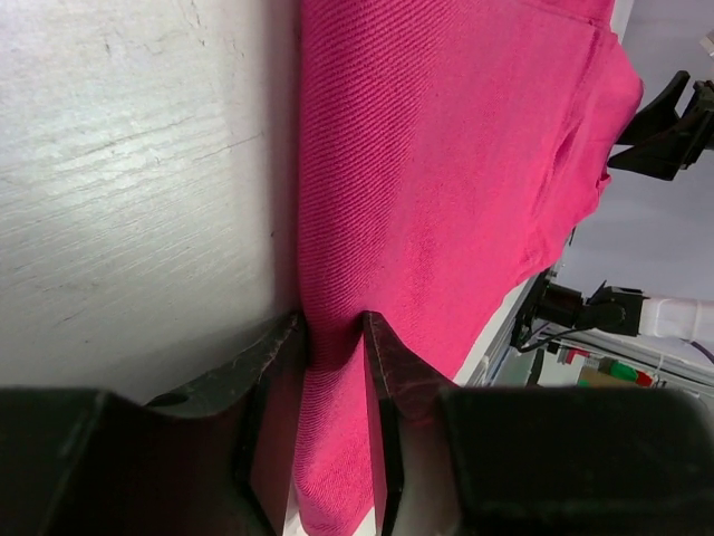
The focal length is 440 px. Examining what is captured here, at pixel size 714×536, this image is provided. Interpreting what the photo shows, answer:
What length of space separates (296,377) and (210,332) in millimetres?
30

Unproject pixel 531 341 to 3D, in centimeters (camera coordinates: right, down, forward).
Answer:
(32.9, 12.4, 78.4)

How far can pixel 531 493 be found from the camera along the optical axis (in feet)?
0.10

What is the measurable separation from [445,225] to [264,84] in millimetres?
121

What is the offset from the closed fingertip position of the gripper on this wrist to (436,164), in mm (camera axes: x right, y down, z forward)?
(40, -59, 22)

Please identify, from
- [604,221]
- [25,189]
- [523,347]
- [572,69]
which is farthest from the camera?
[604,221]

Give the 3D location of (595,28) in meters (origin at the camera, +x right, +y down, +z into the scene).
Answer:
(0.176, -0.174, 0.309)

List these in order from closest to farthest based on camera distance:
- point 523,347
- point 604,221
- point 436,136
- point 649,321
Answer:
point 436,136 < point 649,321 < point 523,347 < point 604,221

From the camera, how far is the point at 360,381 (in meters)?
0.17

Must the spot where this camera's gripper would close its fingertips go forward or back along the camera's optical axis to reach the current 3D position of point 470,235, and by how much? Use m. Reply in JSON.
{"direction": "forward", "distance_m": 0.093}

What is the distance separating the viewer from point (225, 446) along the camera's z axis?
61 millimetres

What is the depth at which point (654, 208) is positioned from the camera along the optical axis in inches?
32.05

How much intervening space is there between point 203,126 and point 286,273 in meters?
0.05

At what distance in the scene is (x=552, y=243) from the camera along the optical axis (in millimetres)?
483

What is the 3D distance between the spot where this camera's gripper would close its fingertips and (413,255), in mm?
53

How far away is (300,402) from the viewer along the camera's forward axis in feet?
0.48

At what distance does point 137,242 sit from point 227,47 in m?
0.05

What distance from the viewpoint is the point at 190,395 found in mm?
77

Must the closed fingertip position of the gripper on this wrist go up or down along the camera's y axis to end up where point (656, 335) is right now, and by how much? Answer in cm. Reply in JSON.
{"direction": "down", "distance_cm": 7.3}

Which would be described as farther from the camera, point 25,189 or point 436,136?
point 436,136

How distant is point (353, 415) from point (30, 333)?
0.12m

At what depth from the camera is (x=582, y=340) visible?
3.174ft

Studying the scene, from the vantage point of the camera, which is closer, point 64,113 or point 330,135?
point 64,113

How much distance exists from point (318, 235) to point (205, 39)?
0.180ft

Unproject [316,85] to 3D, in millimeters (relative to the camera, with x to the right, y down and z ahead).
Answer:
(-8, -45, 106)

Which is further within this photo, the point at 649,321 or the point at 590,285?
the point at 590,285

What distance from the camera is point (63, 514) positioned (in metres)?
0.03
